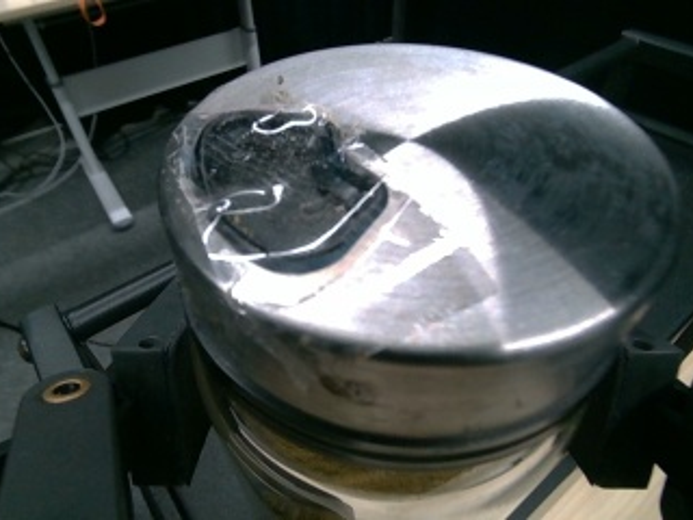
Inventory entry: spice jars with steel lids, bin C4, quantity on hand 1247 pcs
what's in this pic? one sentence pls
A close view of a glass jar with a brushed metal lid, with black gripper parts on either side of it.
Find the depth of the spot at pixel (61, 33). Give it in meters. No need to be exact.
1.5 m
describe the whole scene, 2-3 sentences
A container with a silvery metal lid sits between black gripper parts, with clear tape stuck over a dark opening on the lid. Something yellowish-brown shows through the glass below. Behind it are a grey floor, a light-coloured table leg and some loose cables.
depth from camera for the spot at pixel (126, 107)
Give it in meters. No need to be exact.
1.9 m
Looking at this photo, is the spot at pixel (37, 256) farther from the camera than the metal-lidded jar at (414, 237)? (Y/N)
Y
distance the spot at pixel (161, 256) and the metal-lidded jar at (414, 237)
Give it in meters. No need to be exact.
1.5 m
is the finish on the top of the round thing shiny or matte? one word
Shiny
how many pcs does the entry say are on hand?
The entry lists 1247 pcs on hand.
